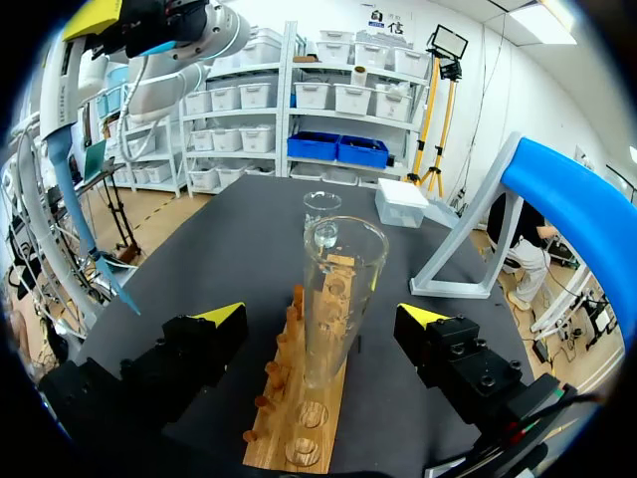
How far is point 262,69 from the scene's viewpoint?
1339 mm

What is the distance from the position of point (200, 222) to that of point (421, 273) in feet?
1.46

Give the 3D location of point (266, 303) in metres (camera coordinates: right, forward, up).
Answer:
(-0.077, 0.269, -0.096)

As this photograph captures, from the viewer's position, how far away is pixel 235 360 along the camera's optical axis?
192 mm

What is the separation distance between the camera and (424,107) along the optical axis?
1251mm

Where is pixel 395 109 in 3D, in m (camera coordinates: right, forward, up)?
(0.574, 1.382, 0.977)

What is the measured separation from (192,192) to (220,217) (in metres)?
2.21

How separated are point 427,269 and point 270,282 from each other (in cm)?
23.4

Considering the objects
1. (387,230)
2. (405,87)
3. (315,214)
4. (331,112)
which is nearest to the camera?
(315,214)

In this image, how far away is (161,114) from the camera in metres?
0.24

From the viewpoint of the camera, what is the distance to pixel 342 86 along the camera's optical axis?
4.185 ft

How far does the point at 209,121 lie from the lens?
202.7 cm

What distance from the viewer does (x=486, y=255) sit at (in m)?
1.43

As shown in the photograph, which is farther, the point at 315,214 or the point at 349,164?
the point at 349,164

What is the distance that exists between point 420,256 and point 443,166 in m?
2.17

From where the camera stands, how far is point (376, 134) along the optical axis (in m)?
2.01

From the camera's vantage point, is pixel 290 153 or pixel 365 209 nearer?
pixel 365 209

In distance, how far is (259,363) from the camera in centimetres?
19.5

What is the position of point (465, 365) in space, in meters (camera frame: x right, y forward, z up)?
(0.063, 0.062, -0.059)

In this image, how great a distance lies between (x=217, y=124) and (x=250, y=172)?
0.89 meters

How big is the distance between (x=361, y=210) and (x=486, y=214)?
8.464 feet

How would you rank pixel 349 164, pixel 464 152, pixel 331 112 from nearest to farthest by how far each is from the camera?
pixel 331 112 → pixel 349 164 → pixel 464 152

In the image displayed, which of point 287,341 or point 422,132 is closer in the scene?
point 287,341
